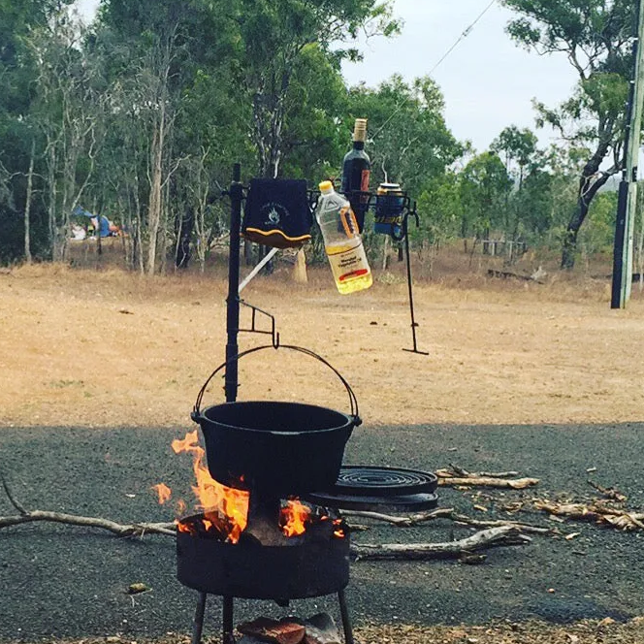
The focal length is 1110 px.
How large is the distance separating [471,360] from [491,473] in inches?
255

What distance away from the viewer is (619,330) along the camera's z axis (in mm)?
18067

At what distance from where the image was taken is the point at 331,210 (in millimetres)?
4661

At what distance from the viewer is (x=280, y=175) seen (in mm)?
32778

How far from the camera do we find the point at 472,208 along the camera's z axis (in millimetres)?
43371

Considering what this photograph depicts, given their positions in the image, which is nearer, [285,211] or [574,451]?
[285,211]

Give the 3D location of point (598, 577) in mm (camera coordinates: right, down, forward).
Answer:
(1303, 1204, 5261)

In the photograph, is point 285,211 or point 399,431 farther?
point 399,431

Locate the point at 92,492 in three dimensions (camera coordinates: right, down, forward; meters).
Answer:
(-1.34, 0.99, 6.43)

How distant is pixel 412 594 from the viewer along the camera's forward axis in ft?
16.0

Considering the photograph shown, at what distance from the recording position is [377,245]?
1357 inches

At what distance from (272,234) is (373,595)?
1625 mm

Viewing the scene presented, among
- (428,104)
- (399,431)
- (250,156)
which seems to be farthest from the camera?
(428,104)

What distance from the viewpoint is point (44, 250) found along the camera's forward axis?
104ft

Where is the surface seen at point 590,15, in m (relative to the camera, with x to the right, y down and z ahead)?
(7.71, -8.84, 32.21)

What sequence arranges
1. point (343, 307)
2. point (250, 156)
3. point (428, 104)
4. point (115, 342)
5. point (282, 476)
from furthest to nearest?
point (428, 104) > point (250, 156) > point (343, 307) > point (115, 342) > point (282, 476)

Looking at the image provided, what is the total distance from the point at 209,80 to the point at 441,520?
2472 centimetres

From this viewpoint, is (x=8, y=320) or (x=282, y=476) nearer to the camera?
(x=282, y=476)

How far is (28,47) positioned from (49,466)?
26.6 m

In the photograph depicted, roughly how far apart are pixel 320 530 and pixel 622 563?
250 centimetres

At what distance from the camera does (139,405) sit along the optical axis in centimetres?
976

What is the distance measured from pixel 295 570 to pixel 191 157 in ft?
91.3

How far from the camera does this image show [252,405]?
12.6 ft
